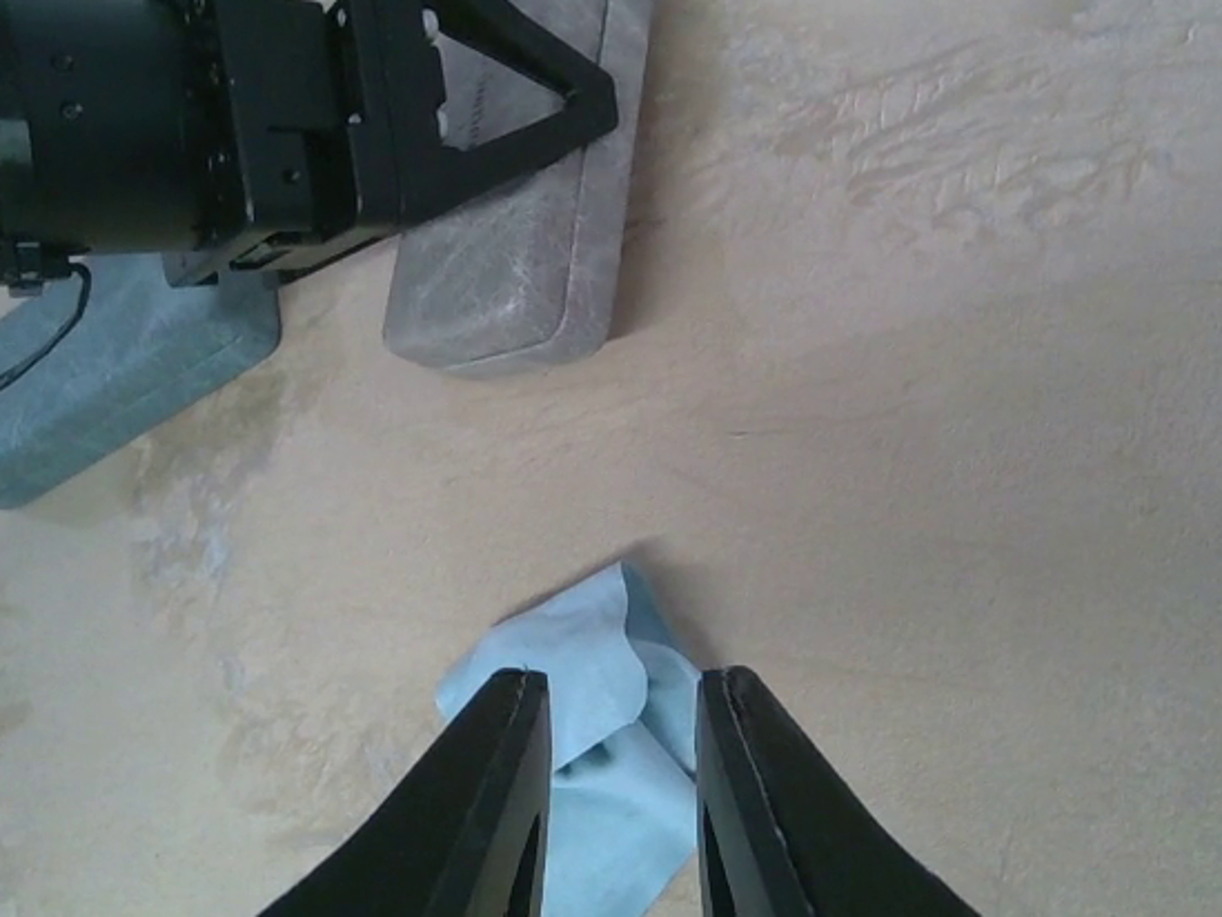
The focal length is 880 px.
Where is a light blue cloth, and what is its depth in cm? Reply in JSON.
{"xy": [602, 639], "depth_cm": 20.6}
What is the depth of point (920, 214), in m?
0.23
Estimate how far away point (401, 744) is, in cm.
24.8
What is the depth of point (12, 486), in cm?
34.4
